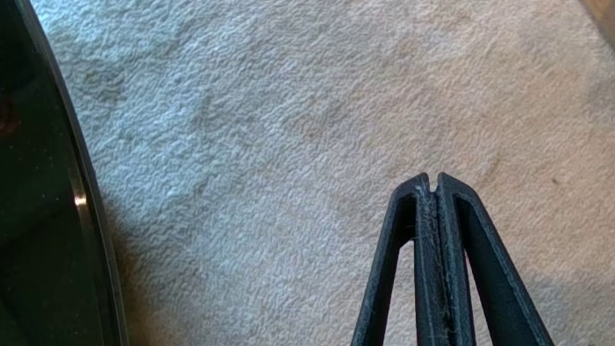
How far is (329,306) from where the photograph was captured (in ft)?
2.051

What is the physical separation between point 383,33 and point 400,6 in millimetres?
37

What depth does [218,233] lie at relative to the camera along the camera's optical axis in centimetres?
65.1

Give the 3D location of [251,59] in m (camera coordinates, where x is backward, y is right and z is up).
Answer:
(-0.674, -0.061, 0.126)

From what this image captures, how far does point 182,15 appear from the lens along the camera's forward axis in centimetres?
69.1

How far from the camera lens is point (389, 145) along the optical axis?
25.28 inches

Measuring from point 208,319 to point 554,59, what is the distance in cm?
48.6

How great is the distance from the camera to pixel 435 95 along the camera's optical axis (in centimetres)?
64.4

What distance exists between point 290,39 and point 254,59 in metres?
0.046

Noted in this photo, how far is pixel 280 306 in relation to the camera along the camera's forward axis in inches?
24.85

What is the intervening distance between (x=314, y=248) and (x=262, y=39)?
24.3 centimetres

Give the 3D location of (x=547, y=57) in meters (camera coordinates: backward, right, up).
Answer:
(-0.634, 0.272, 0.131)

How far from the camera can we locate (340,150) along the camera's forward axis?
25.50 inches

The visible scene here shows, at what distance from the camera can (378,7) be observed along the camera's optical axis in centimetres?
66.5

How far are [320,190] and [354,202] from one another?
4.1cm

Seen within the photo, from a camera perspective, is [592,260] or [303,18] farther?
[303,18]

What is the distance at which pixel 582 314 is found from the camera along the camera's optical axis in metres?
0.590

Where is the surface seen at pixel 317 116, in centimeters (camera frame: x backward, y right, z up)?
(-65.6, 1.3, 6.2)

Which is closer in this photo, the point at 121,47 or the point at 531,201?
the point at 531,201

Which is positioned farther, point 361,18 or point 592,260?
point 361,18

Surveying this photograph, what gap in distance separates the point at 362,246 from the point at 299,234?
0.071m
